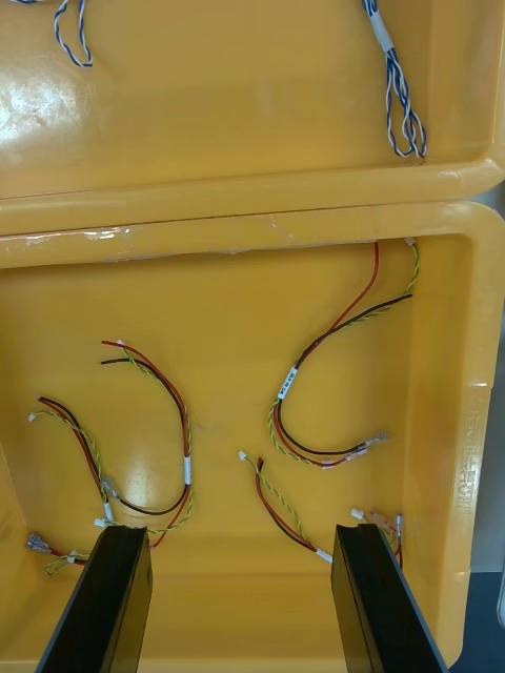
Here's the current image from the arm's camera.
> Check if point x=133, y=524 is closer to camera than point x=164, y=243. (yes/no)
No
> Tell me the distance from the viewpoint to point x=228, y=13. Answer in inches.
8.6 inches
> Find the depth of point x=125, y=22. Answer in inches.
8.7 inches
